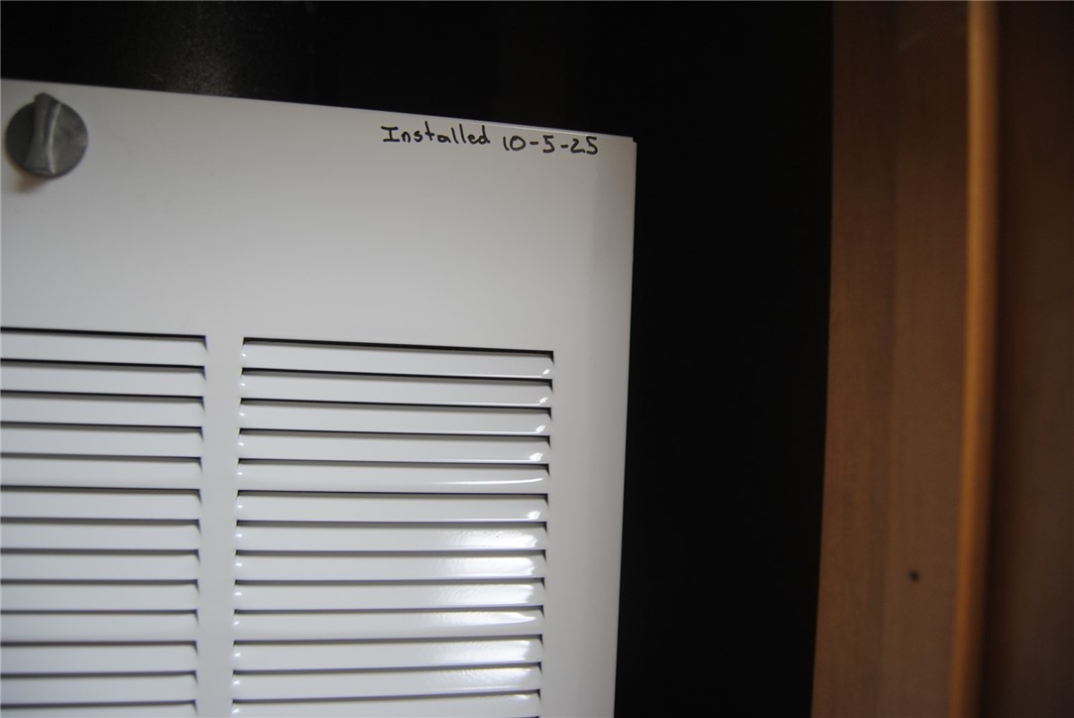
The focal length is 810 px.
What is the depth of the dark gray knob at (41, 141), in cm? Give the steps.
Edges: (46, 93), (46, 179)
True span ≈ 3.2 cm
Span in the image = 179 - 93 = 86 px
Depth = focal length × true span / span in the image = 810 × 3.2 / 86 = 30.1 cm
